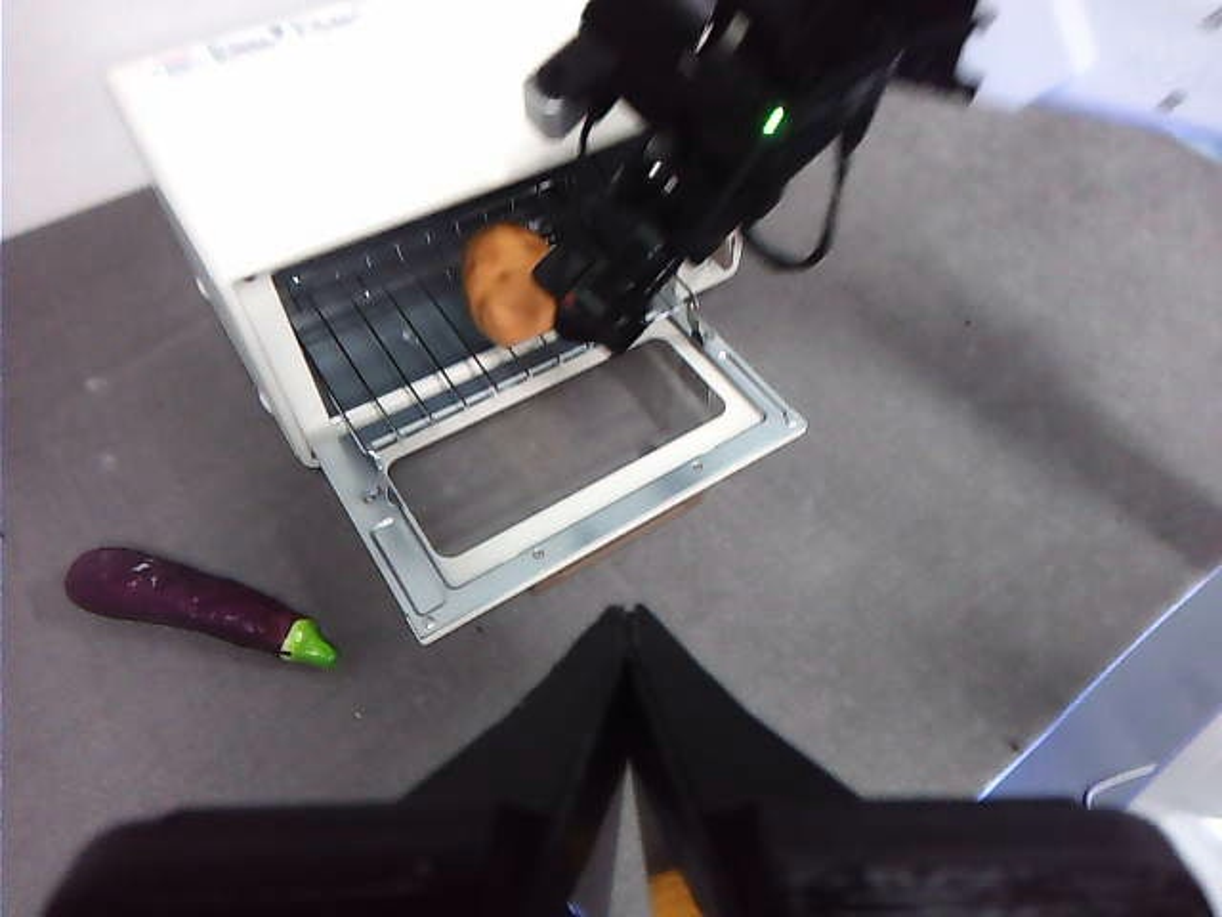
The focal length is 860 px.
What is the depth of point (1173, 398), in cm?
67.1
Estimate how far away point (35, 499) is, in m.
0.582
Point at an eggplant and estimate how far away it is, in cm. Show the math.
Location: (125, 583)
Edge pixels: (69, 570), (319, 631)
Size in the image = sqrt((319 - 69)**2 + (631 - 570)**2) = 257 px
Real size ~ 15.4 cm
Depth = focal length * real size / size in the image = 860 * 15.4 / 257 = 51.5 cm
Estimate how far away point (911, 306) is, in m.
0.711
